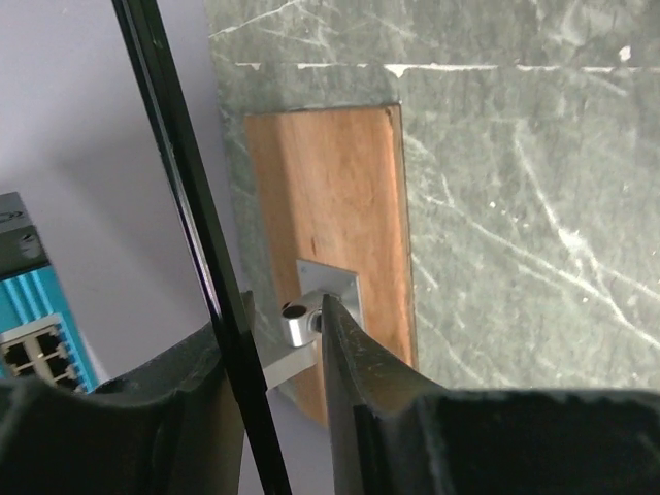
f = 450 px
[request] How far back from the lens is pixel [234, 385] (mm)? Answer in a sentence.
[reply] Looking through the camera, pixel [234, 385] is about 96 millimeters away.
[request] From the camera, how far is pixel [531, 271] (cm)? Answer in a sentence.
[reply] The camera sees pixel [531, 271] at a depth of 35.3 centimeters.
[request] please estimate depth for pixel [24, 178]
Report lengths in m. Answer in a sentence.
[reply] Seen from the camera, pixel [24, 178] lies at a depth of 0.447 meters.
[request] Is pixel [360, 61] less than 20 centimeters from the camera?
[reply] nope
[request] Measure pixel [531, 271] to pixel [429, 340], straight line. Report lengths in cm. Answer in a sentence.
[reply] A straight line from pixel [531, 271] to pixel [429, 340] would be 14.0 centimeters long.
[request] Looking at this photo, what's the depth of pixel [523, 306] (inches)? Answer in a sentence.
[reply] Measured from the camera, pixel [523, 306] is 14.5 inches away.
